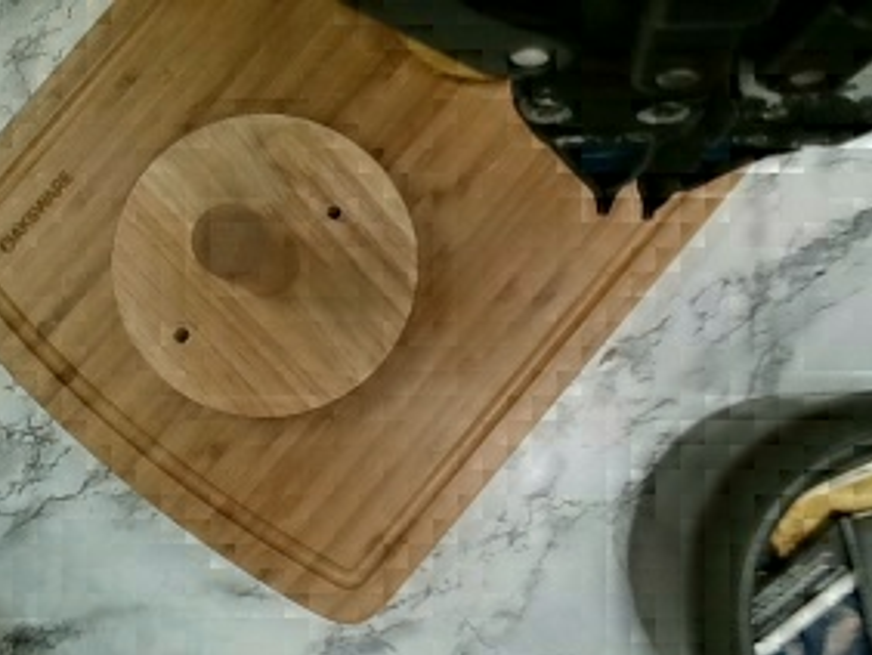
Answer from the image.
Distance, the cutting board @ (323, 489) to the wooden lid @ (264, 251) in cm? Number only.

13.3

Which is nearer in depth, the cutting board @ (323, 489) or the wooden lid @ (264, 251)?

wooden lid

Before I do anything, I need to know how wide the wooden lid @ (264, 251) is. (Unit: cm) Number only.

14.0

